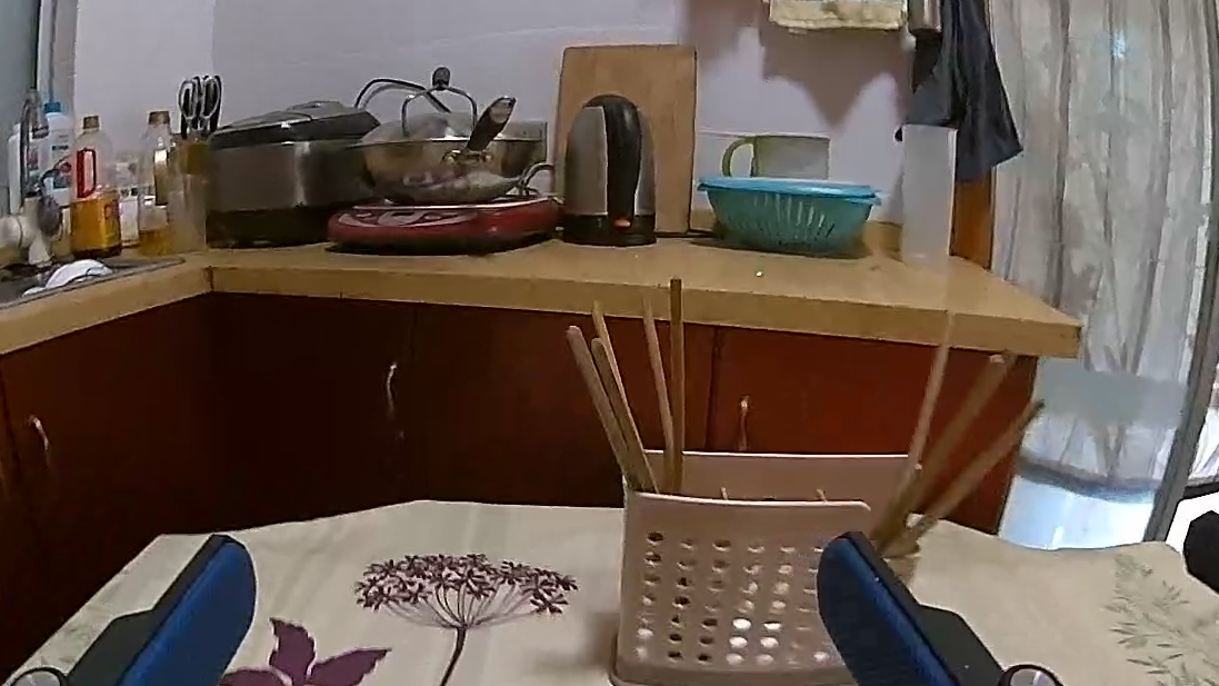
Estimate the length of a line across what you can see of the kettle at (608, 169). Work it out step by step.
True span: about 13.7 cm
Edges: (563, 169), (652, 169)
Span in the image = 652 - 563 = 89 px
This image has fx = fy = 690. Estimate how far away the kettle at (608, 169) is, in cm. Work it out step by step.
Distance = focal length * true span / span in the image = 690 * 13.7 / 89 = 106.2 cm
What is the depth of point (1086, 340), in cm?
117.2
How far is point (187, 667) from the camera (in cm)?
8.3
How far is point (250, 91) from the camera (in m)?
1.51
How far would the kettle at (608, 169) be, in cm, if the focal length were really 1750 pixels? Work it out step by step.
Distance = focal length * true span / span in the image = 1750 * 13.7 / 89 = 269.4 cm
